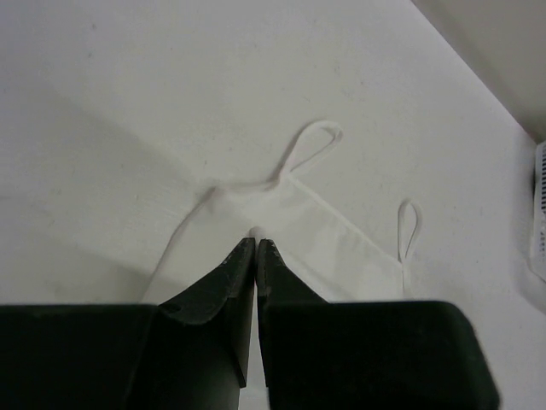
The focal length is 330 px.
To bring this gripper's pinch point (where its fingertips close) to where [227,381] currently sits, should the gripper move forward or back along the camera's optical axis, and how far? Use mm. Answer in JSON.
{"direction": "back", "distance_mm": 81}

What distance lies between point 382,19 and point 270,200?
1.050ft

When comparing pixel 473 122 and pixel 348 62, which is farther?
pixel 473 122

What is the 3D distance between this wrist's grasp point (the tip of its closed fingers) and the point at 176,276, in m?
0.134

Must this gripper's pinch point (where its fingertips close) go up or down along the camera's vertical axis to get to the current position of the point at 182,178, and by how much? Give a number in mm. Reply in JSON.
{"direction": "up", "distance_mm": 43}

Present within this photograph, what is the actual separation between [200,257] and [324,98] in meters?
0.224

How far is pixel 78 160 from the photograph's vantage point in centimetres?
23.4

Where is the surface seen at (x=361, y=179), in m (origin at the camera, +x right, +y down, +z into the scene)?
(0.110, -0.035, 0.386)

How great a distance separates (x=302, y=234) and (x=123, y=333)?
0.994ft

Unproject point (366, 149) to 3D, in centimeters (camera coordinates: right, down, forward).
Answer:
(11.9, -7.1, 39.6)

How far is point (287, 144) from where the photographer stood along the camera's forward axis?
334 mm

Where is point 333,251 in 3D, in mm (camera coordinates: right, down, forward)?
(71, 44, 350)

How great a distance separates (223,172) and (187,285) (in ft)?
0.328

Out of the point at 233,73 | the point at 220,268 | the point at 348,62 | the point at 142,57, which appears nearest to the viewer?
the point at 220,268

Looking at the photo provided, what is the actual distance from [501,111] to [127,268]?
0.687 m

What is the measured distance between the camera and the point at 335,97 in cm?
37.9

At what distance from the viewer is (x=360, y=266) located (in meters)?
0.368

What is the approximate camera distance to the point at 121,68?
0.842 feet

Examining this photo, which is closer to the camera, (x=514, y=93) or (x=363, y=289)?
(x=363, y=289)

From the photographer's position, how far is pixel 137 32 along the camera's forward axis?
0.267 meters

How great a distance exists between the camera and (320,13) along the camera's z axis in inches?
15.05

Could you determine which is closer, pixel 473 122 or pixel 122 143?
pixel 122 143

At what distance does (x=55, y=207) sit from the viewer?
22.3cm

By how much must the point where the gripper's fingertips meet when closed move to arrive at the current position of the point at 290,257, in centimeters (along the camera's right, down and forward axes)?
(2.8, 2.9, 17.0)

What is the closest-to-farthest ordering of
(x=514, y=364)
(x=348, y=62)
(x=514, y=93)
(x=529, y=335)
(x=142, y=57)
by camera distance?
(x=142, y=57) → (x=348, y=62) → (x=514, y=364) → (x=529, y=335) → (x=514, y=93)

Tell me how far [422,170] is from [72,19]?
1.387 ft

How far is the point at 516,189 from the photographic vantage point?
60.4 cm
